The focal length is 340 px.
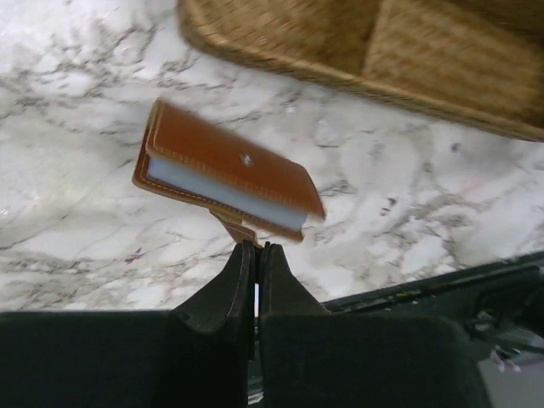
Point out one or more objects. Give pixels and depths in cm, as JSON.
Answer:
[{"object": "card holder", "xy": [226, 174], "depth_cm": 16.8}]

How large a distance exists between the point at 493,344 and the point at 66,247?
50.8 cm

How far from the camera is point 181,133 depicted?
172 millimetres

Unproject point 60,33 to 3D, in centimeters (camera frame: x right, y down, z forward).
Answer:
(-11.5, -9.3, 18.7)

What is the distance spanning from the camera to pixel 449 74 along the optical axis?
28.2 cm

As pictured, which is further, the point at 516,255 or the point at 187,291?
the point at 516,255

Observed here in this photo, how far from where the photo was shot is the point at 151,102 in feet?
0.701

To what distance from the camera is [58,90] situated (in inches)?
7.67

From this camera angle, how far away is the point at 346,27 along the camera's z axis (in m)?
0.212

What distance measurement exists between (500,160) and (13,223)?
41.6 centimetres

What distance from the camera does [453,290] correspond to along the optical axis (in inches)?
15.08

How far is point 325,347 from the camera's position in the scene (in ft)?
0.101

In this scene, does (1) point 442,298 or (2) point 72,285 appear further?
(1) point 442,298

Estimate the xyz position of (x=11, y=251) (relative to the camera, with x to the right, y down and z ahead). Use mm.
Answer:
(-163, 30, 214)

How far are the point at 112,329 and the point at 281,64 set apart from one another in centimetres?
16.4

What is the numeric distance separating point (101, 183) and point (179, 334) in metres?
0.207

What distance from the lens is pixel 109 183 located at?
0.220 metres

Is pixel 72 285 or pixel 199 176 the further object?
pixel 72 285
